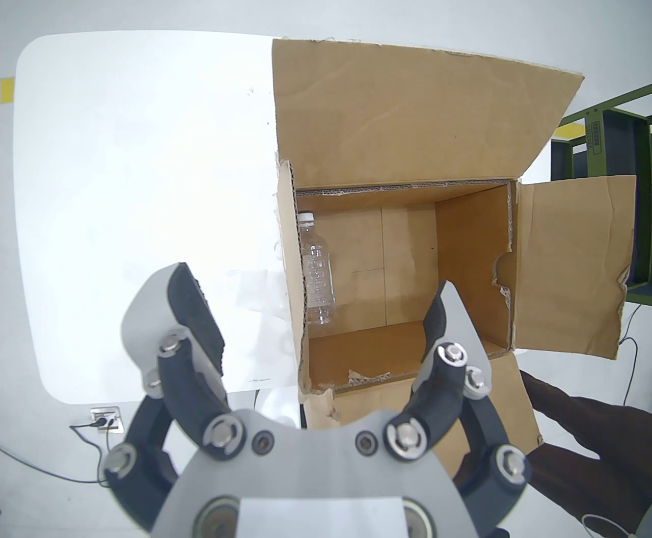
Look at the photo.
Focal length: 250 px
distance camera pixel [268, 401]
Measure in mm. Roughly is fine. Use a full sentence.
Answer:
Along the camera's viewing axis, pixel [268, 401] is 441 millimetres out.
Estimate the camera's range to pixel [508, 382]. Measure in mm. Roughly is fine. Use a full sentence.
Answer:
Pixel [508, 382] sits 315 millimetres from the camera.
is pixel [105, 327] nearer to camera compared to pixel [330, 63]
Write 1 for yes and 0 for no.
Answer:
0
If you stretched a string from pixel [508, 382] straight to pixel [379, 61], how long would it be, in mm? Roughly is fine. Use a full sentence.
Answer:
A string stretched from pixel [508, 382] to pixel [379, 61] would measure 400 millimetres.
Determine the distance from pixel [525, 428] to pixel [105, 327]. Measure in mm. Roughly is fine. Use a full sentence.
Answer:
The distance from pixel [525, 428] to pixel [105, 327] is 632 millimetres.
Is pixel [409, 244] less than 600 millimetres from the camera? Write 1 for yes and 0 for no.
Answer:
1
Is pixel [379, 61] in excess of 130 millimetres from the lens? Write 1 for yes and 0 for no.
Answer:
1
